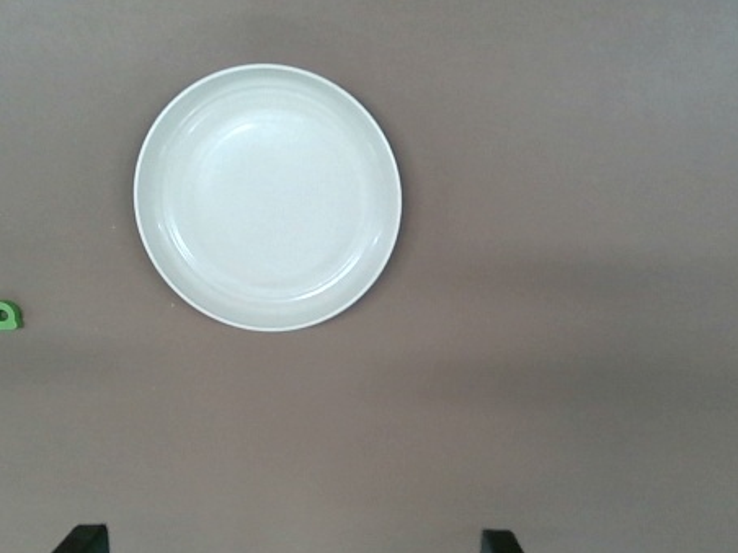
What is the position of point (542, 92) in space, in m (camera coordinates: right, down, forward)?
(0.129, -0.137, 0.485)

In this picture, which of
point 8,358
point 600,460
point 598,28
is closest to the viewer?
point 598,28

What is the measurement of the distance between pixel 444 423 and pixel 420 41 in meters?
0.312

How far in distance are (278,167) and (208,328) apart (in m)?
0.146

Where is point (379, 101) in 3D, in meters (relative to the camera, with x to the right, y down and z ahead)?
(0.007, -0.130, 0.481)

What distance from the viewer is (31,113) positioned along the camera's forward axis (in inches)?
18.51

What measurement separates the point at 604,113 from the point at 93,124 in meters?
0.386

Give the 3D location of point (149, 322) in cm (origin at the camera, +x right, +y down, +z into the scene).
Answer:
(-18.2, 3.8, 51.6)

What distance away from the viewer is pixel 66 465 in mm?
546

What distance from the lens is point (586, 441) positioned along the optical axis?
562mm

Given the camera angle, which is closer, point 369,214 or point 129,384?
point 369,214

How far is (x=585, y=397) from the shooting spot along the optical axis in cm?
55.0

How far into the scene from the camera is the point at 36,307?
1.666 ft

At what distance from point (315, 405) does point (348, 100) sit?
253 mm

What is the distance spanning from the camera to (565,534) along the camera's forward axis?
586mm

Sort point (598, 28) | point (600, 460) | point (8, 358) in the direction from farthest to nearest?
1. point (600, 460)
2. point (8, 358)
3. point (598, 28)

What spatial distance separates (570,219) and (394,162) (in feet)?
0.498

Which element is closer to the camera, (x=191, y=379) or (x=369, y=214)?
(x=369, y=214)

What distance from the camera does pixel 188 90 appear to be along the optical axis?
44.8 centimetres

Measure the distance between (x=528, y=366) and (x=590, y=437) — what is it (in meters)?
0.093

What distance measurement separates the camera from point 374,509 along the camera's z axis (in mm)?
571

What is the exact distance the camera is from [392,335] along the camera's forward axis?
528 millimetres

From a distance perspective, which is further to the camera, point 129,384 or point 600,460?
point 600,460
